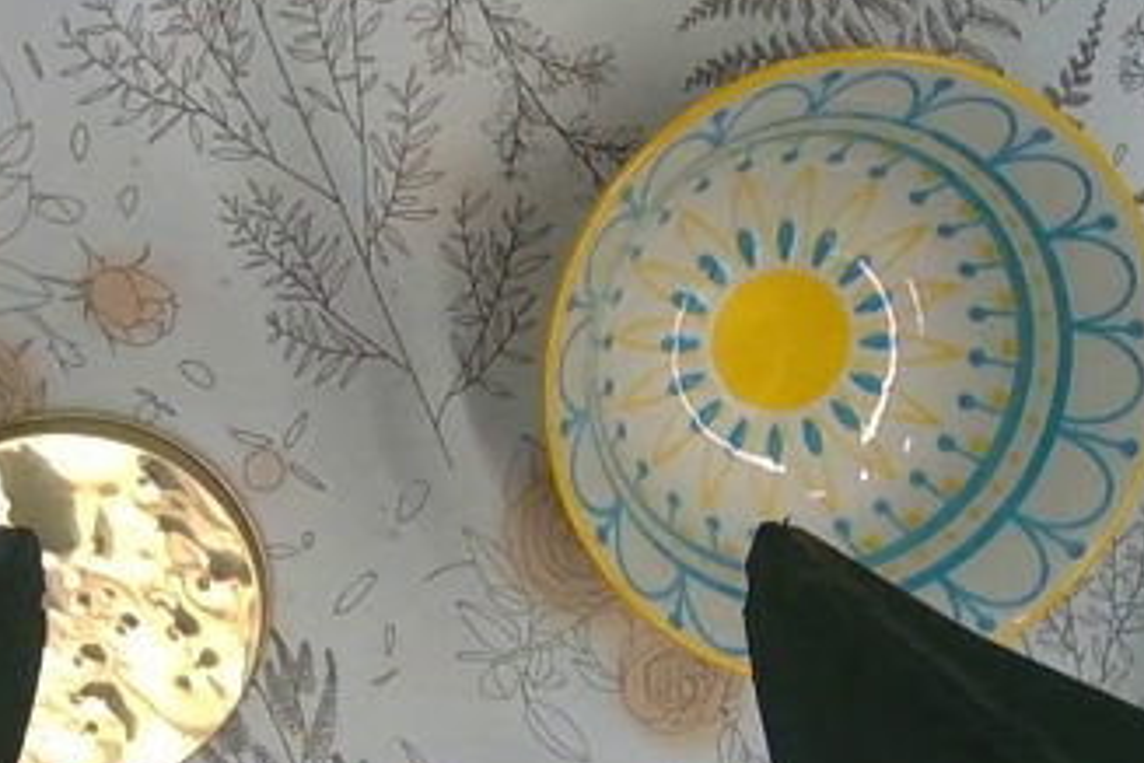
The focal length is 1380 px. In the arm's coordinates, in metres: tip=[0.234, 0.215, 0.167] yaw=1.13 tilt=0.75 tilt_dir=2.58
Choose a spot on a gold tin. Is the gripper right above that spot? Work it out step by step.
Gold tin: at (152, 551)
Going straight down, the gripper lands at: (328, 380)
Error right in the image ≈ -0.038 m
Error up in the image ≈ -0.034 m
Image right, in the arm's axes = (cos(yaw), sin(yaw)) = (cos(1.13), sin(1.13)) = (0.427, 0.904)
Image up, in the arm's axes = (-sin(yaw), cos(yaw)) = (-0.904, 0.427)
Move = error right * image right + error up * image up = -0.038 * (0.427, 0.904) + (-0.034) * (-0.904, 0.427) = (0.015, -0.049) m
Goal = tip + move = (0.234, 0.215) + (0.015, -0.049) = (0.249, 0.166) m
Length of the move = sqrt(0.015^2 + (-0.049)^2) = 0.051 m
Lined up (within 0.02 m)? 0.051 >= 0.02, so no
